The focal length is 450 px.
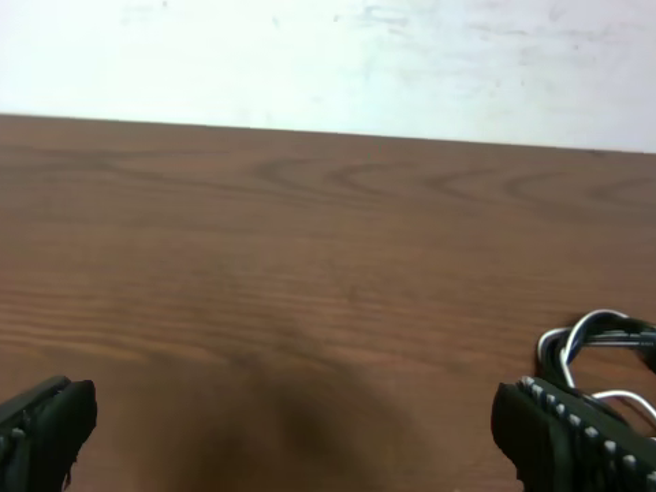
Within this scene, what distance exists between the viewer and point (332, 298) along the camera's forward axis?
381 mm

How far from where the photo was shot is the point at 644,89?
0.567 metres

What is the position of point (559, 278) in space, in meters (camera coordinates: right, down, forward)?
(0.215, 0.030, 0.428)

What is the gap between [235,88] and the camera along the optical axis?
1.765ft

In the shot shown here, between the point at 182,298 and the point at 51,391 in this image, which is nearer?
the point at 51,391

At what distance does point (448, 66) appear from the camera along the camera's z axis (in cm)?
53.5

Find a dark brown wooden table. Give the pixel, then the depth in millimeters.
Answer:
(268, 233), 433 millimeters

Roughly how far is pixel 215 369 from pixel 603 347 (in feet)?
1.018

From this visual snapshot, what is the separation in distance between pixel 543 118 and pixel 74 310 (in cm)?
57.9

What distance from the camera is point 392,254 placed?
42.8 centimetres

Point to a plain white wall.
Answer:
(294,56)

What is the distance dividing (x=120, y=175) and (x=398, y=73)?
344mm

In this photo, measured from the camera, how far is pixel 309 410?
1.000 feet

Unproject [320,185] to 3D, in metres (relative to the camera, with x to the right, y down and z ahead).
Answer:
(-0.009, -0.068, 0.499)

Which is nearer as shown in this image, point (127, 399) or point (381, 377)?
point (127, 399)

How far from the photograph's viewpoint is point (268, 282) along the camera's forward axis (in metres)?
0.386

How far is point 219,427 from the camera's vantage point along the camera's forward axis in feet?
0.946

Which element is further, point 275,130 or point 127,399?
point 275,130

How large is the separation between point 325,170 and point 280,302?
20.8cm
